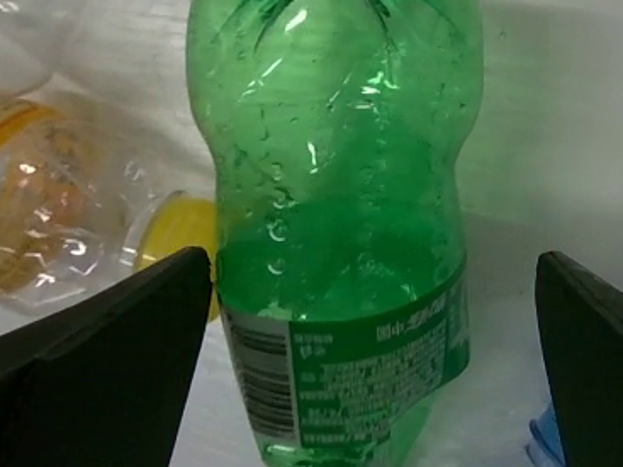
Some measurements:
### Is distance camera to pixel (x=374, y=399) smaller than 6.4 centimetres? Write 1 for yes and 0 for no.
0

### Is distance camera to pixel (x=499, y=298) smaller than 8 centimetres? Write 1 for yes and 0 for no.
0

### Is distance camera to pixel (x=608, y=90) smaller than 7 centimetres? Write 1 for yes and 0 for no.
0

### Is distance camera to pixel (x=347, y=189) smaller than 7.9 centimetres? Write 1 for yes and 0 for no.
0

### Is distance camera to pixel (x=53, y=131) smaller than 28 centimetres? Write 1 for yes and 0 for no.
1

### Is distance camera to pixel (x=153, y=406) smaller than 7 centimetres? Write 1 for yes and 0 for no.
0

